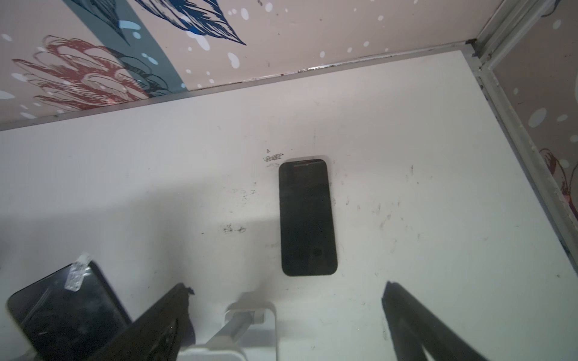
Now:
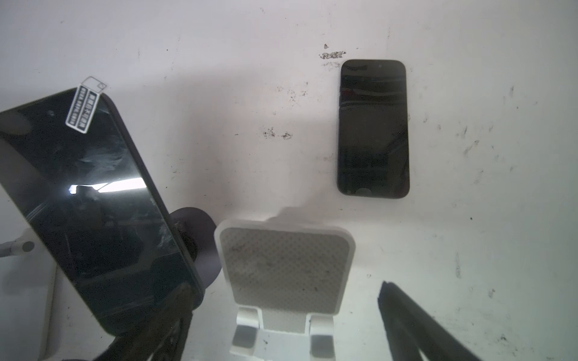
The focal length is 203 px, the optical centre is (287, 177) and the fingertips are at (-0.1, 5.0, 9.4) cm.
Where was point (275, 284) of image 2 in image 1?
out of view
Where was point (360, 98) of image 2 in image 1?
[294, 192]
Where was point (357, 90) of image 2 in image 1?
[291, 185]
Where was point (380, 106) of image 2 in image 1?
[310, 197]
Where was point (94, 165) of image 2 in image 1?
[84, 310]
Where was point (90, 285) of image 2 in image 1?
out of view
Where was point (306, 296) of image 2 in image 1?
out of view
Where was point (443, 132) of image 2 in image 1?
[362, 211]
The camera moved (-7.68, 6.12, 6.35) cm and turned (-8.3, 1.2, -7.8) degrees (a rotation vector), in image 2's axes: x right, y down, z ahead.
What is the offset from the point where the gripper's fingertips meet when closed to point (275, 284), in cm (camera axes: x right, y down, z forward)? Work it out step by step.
Match in image 1: out of view, so can't triangulate
Estimated depth ≈ 10.8 cm
Right of the camera ≈ -0.6 cm
Down from the camera ≈ 5.4 cm
Offset = (right, down, depth) - fingertips = (-0.6, 5.4, 10.8) - (-0.1, 5.0, 9.4) = (-0.5, 0.4, 1.4) cm
Would the fingertips close on that exact spot? maybe
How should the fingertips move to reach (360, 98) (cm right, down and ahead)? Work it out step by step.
Match in image 1: (294, 192)
Lens distortion: small
Corrected for the turn = (294, 192) rotated by (8.3, -1.2, 7.8) degrees = (290, 163)
Shift in x = 290 - 360 = -70 px
Pixels from centre = 290 - 287 = 3 px
Depth = (focal length × move right - pixels from centre × move ahead) / shift = (203 × (-7.68) - 3 × 6.35) / (-70) = (-1559.04 - 19.05) / (-70) = -1578.09 / (-70) = 22.5 cm
Right of the camera ≈ 8.1 cm
Down from the camera ≈ -8.2 cm
Offset = (right, down, depth) - fingertips = (8.1, -8.2, 22.5) - (-0.1, 5.0, 9.4) = (8.2, -13.2, 13.1) cm
Would the fingertips close on that exact spot? no
